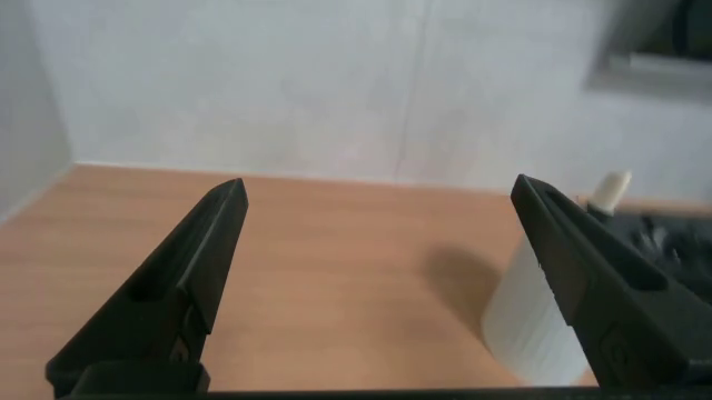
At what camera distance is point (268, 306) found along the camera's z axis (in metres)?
0.56

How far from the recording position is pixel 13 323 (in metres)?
0.48

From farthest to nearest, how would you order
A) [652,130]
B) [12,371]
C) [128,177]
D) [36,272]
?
[652,130] → [128,177] → [36,272] → [12,371]

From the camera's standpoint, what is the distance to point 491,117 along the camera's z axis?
2.994ft

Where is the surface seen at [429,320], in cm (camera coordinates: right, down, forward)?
(12.0, 19.3, 59.1)

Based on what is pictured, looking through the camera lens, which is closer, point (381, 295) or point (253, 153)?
point (381, 295)

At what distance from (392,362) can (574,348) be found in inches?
9.49

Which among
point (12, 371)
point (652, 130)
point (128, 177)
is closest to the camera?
point (12, 371)

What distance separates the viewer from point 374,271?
2.200ft

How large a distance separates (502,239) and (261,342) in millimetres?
580

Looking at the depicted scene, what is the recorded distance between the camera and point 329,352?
0.51m

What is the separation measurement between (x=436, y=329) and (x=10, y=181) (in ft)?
2.74

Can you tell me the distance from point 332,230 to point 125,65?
55.9 centimetres

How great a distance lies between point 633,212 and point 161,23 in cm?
128.9

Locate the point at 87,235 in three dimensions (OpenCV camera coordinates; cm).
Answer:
(-48.7, 5.7, 63.6)

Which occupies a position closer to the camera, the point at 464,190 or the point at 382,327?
the point at 382,327

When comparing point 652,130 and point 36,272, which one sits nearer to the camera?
point 36,272

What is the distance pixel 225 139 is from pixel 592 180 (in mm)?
1037

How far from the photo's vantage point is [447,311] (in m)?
0.61

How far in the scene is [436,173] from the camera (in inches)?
38.89

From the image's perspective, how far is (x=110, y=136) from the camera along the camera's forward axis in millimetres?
826

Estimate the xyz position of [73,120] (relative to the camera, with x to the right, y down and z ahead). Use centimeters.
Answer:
(-64.0, -18.7, 79.7)

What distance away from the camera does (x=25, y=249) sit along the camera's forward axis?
1.923 ft
